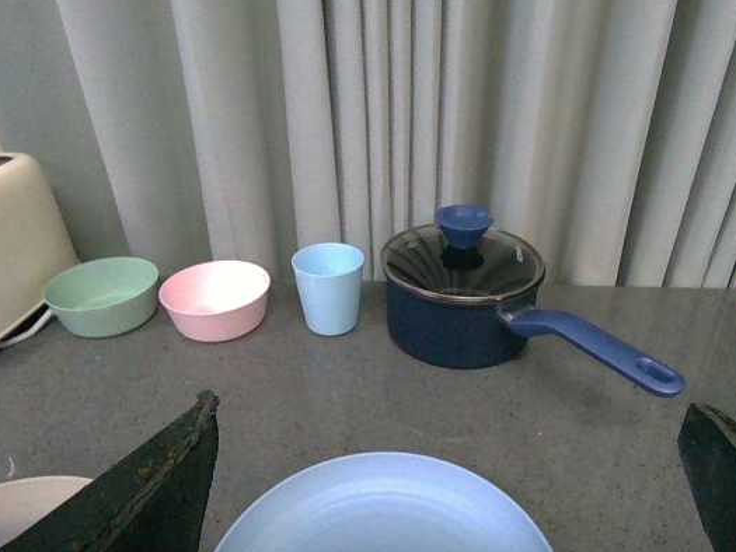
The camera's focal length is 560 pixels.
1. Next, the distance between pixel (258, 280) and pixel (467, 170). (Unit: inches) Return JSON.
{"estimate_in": 10.8}
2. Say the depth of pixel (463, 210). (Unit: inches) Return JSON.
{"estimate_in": 22.7}
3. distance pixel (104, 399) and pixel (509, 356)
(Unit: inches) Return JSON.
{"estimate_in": 15.4}
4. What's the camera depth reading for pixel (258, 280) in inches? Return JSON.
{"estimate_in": 25.9}
